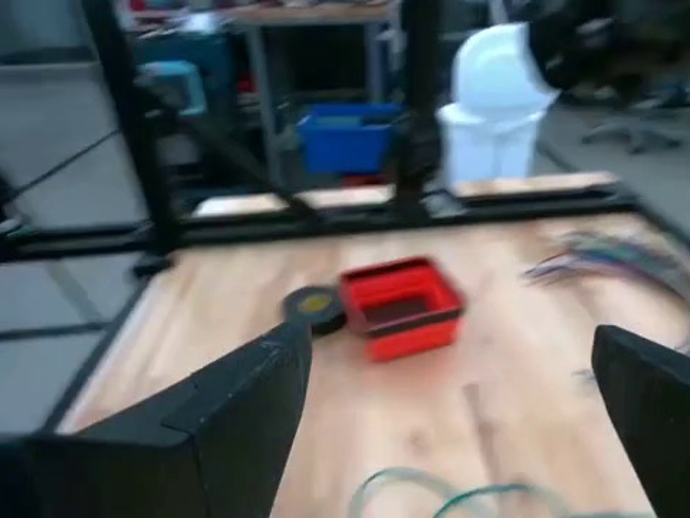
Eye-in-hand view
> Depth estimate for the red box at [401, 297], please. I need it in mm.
Approx. 550mm.
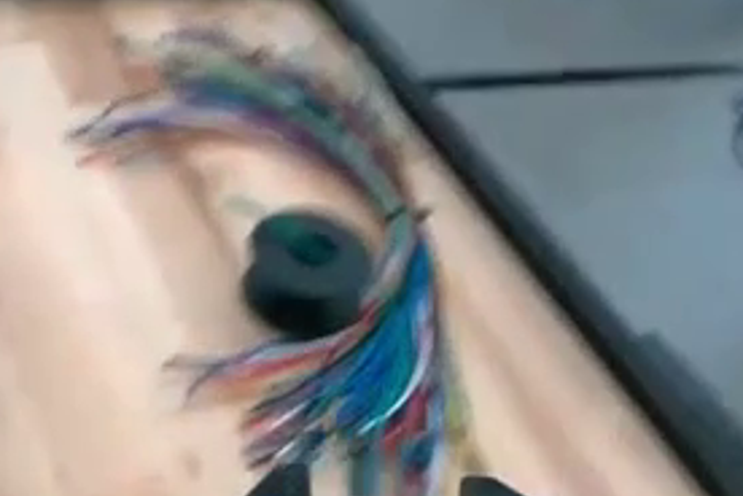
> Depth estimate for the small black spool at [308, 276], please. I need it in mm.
Approx. 444mm.
